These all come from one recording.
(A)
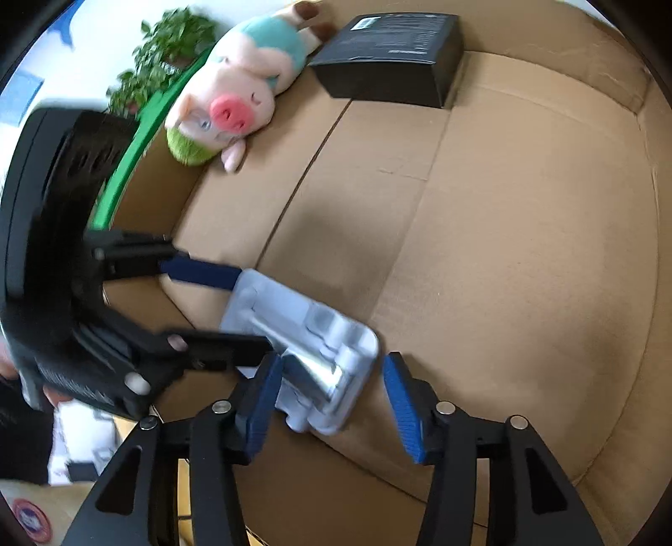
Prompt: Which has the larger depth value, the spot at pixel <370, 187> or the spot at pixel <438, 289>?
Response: The spot at pixel <370, 187>.

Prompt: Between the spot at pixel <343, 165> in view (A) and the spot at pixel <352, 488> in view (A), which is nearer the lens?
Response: The spot at pixel <352, 488> in view (A).

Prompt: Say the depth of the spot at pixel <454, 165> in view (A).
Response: 5 inches.

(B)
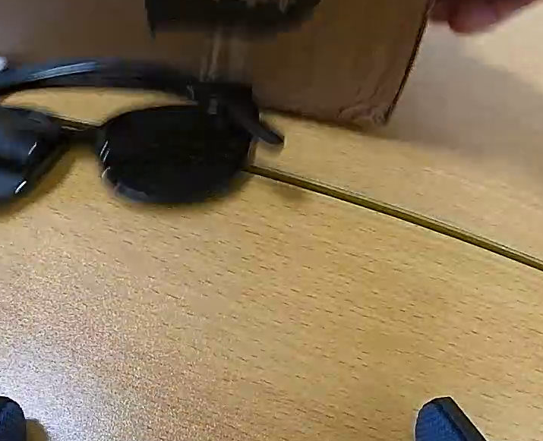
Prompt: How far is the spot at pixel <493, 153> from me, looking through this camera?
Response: 8 inches.

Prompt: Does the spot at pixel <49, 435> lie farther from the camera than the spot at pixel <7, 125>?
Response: No.

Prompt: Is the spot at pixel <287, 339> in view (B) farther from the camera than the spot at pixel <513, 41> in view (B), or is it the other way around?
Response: The spot at pixel <513, 41> in view (B).

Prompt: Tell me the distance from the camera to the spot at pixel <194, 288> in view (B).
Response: 6 inches.

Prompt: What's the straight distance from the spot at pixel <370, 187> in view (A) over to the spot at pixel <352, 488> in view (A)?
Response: 7 inches.

